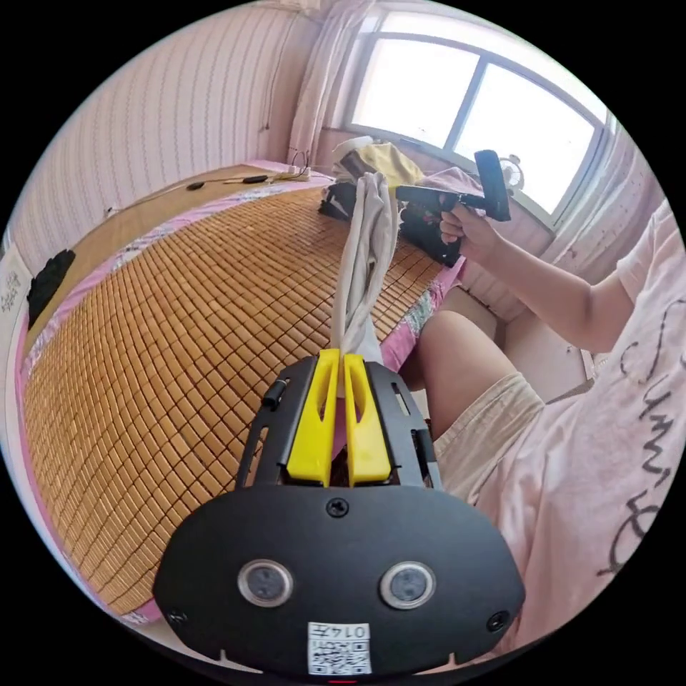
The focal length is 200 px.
### What's nearer the camera in this picture, the spot at pixel (479,303) or the spot at pixel (463,471)?
spot at pixel (463,471)

### How far are the spot at pixel (171,319) and the spot at pixel (396,177) from each other in meters? Digits only.
0.811

### Could you estimate how far the spot at pixel (396,177) is from the camera in meters? Digits only.
0.538

### Tell me the distance between the camera and the spot at pixel (184,440). Measure in meters. Digits only.
0.260

### Of the spot at pixel (171,319) and the spot at pixel (467,424), which sits deeper in the scene?
spot at pixel (171,319)

### what depth is the spot at pixel (269,303) at
Measure in meters. Digits only.
0.448

